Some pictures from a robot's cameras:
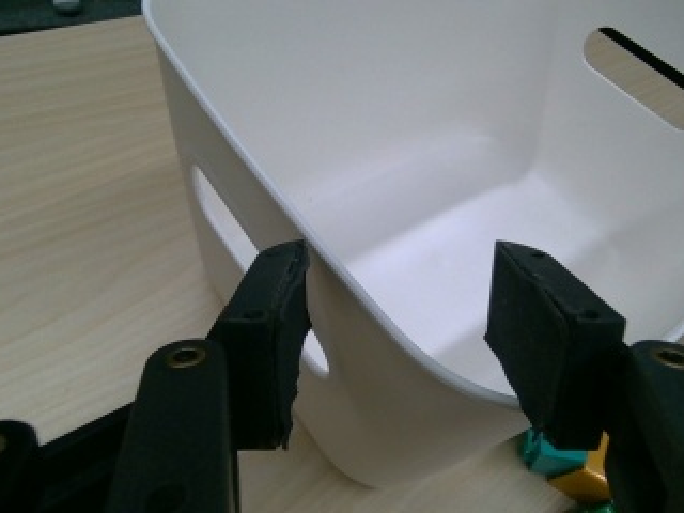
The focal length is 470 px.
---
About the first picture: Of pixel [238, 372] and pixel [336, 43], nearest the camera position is pixel [238, 372].
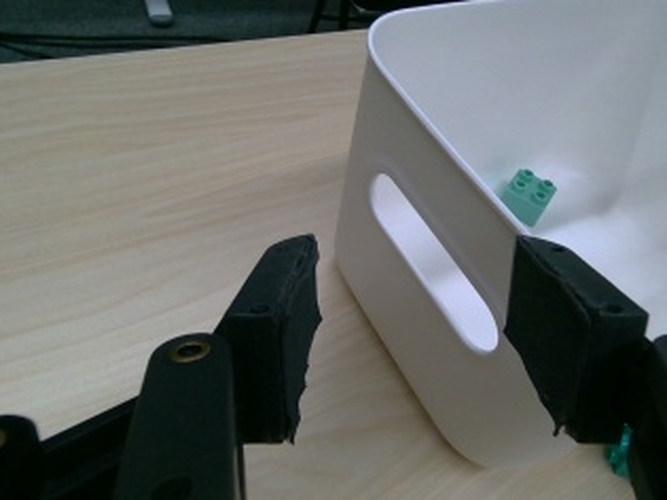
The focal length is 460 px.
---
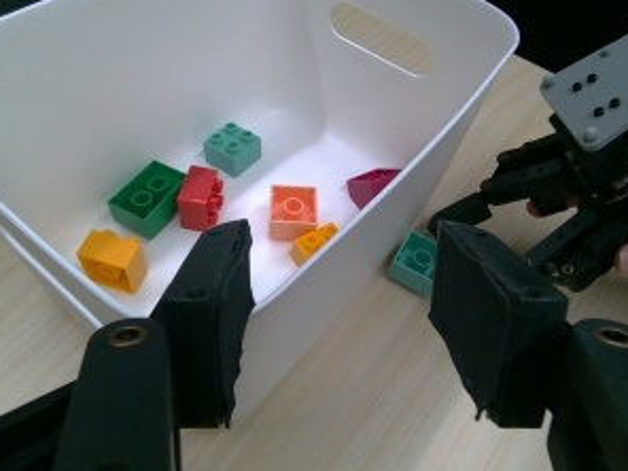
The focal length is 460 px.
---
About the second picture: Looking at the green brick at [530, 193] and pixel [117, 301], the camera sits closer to pixel [117, 301].
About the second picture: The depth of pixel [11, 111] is 336 millimeters.
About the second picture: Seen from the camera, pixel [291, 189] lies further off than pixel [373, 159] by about 134 millimeters.
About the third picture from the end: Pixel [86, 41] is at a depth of 359 millimeters.
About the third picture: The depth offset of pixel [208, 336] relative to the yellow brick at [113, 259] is -187 millimeters.
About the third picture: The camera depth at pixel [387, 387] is 277 millimeters.
